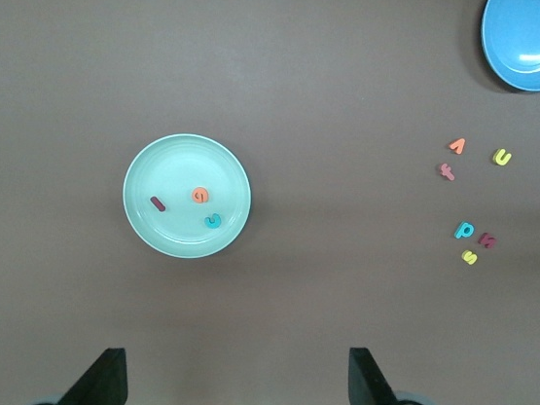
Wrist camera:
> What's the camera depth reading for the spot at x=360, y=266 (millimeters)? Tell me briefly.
About 665 mm.
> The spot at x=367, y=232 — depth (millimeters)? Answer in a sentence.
That's 653 mm.
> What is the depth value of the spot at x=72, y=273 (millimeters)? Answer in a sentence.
The depth is 622 mm.
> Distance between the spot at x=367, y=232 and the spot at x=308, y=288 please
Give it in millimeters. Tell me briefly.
~142 mm
